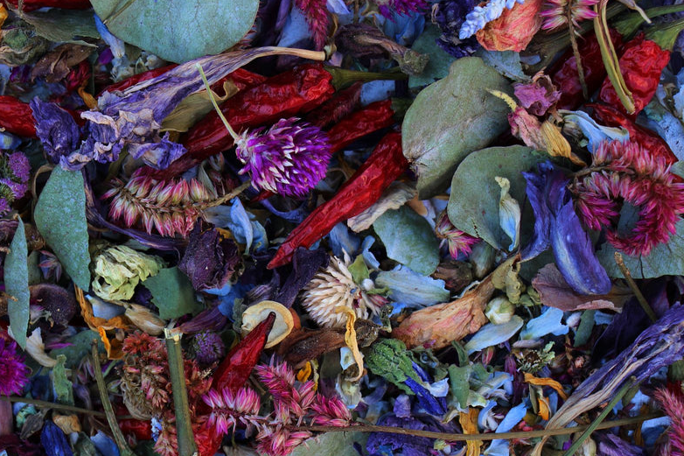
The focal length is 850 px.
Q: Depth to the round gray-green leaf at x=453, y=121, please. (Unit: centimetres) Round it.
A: It's about 21 centimetres away.
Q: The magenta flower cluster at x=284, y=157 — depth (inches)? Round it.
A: About 8 inches.
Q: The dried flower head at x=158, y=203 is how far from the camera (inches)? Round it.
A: 8 inches, roughly.
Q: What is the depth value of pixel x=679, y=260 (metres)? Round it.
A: About 0.21 metres.
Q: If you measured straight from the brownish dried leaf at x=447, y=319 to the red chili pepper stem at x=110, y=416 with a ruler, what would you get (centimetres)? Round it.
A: It's about 9 centimetres.
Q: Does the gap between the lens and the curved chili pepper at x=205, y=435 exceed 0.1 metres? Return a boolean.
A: true
